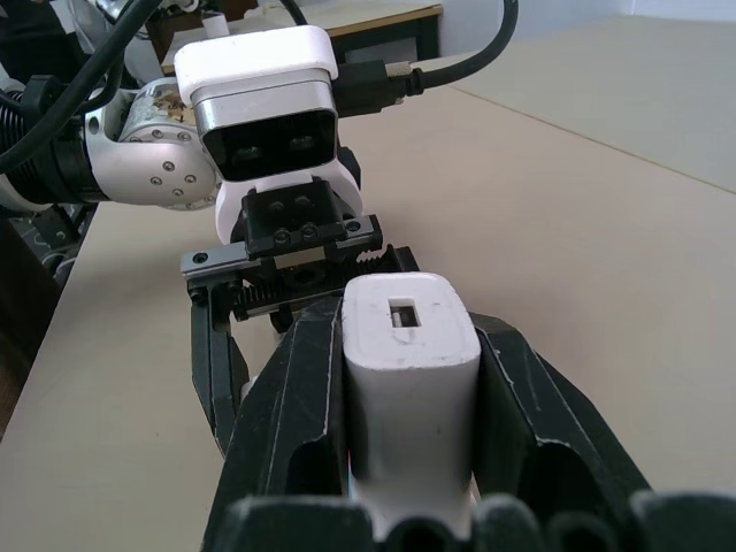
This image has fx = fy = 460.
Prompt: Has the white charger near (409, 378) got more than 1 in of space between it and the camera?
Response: Yes.

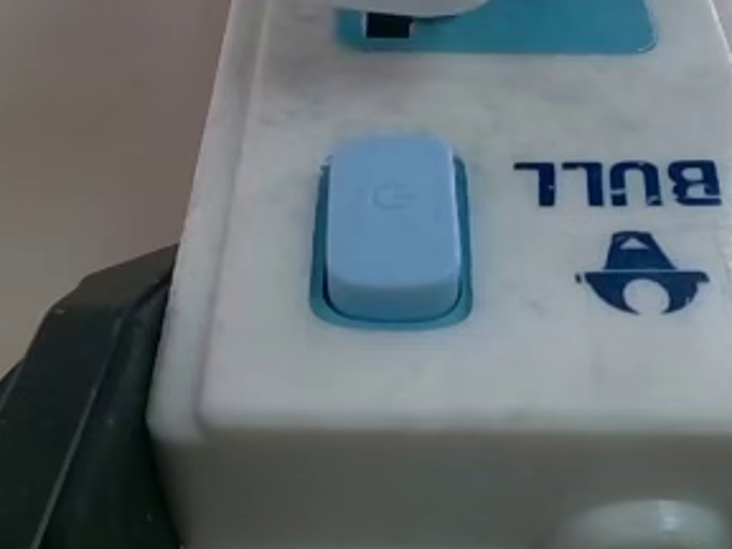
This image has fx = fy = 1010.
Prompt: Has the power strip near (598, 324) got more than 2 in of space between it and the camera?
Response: Yes.

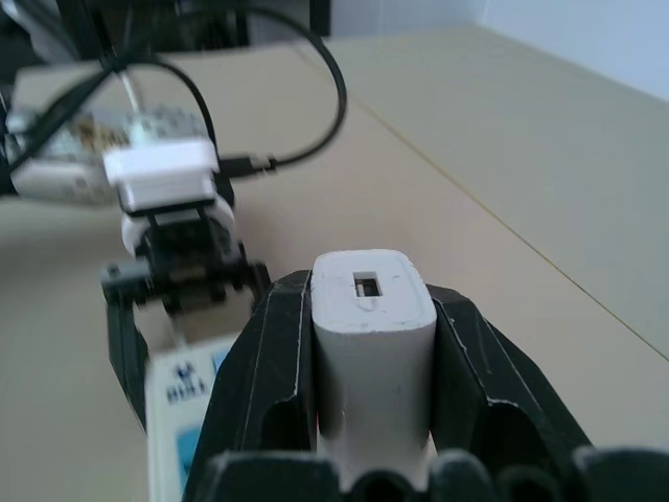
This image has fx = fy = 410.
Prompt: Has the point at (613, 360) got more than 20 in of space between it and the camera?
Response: No.

